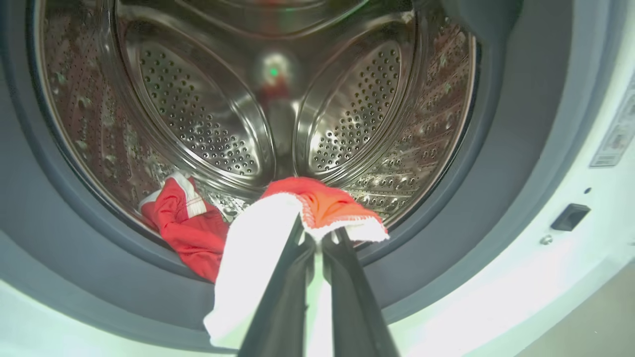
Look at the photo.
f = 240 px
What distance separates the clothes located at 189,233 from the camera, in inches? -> Close to 8.9 inches.
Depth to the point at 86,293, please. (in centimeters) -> Looks like 15.2 centimeters.
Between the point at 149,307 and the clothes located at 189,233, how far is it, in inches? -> Somewhere around 2.6 inches.
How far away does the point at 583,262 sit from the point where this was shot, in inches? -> Around 6.1 inches.
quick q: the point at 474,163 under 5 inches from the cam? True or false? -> false
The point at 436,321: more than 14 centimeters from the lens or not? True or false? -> true
